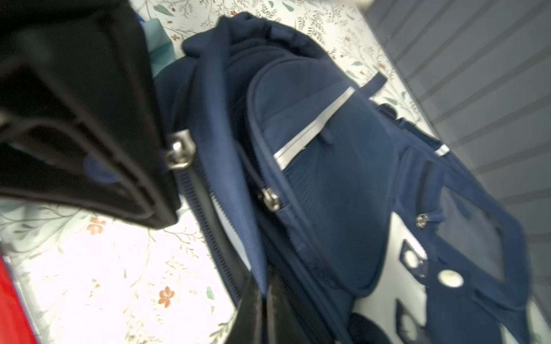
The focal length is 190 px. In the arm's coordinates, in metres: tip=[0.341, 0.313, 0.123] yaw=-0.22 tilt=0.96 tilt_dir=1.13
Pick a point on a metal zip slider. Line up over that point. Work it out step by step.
Metal zip slider: pixel (180, 155)
Spot straight below the gripper: (229, 273)
Gap right in the picture ≈ -0.044 m
Gap up in the picture ≈ 0.046 m
Picture right, in the arm's axes = (cos(yaw), sin(yaw)) = (cos(-0.22), sin(-0.22)) = (0.976, -0.218)
Picture up, in the arm's axes = (-sin(yaw), cos(yaw)) = (0.218, 0.976)
Move = gap right × picture right + gap up × picture up = -0.044 × (0.976, -0.218) + 0.046 × (0.218, 0.976) = (-0.033, 0.054) m
Target = tip + move = (0.341, 0.313) + (-0.033, 0.054) = (0.308, 0.367) m
Distance to move = √((-0.033)² + 0.054²) = 0.063 m
Lined up to begin with (within 0.02 m)? 0.063 ≥ 0.02, so no
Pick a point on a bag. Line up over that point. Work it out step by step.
Bag: pixel (354, 170)
Spot straight below the gripper: (229, 273)
Gap right in the picture ≈ 0.087 m
Gap up in the picture ≈ 0.075 m
Picture right, in the arm's axes = (cos(yaw), sin(yaw)) = (cos(-0.22), sin(-0.22)) = (0.976, -0.218)
Picture up, in the arm's axes = (-sin(yaw), cos(yaw)) = (0.218, 0.976)
Move = gap right × picture right + gap up × picture up = 0.087 × (0.976, -0.218) + 0.075 × (0.218, 0.976) = (0.101, 0.054) m
Target = tip + move = (0.341, 0.313) + (0.101, 0.054) = (0.442, 0.367) m
Distance to move = √(0.101² + 0.054²) = 0.115 m
Lined up to begin with (within 0.02 m)? 0.115 ≥ 0.02, so no
